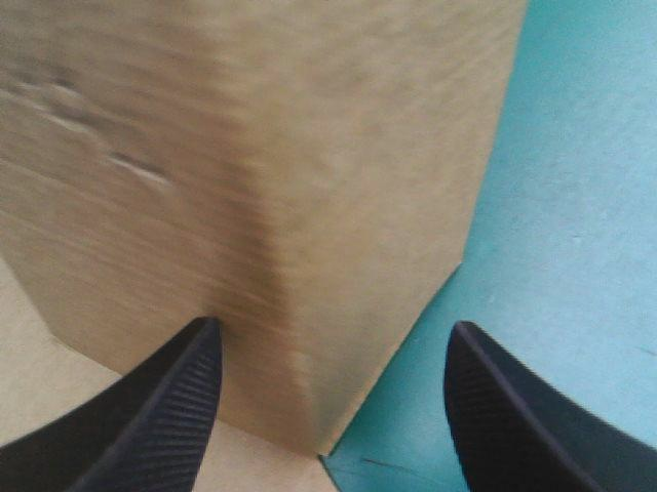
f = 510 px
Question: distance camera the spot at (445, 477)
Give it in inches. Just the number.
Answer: 7.5

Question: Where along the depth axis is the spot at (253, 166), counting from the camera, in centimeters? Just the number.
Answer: 8.3

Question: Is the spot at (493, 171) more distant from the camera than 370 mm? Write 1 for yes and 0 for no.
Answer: 0

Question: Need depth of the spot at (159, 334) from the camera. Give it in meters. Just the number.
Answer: 0.149

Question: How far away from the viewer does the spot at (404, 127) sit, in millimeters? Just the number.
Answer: 116

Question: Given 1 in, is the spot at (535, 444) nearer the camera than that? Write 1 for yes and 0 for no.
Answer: 0

